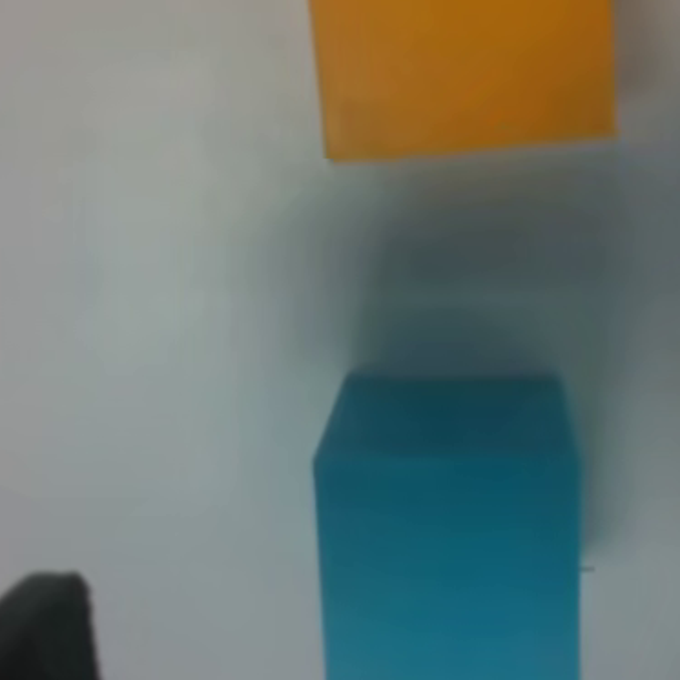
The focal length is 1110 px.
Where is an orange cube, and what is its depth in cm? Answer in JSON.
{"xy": [454, 17], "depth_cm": 15.1}
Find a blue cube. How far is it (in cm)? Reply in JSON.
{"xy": [447, 527], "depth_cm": 17.1}
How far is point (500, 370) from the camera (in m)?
0.206
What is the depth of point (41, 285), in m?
0.207
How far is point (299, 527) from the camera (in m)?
0.216
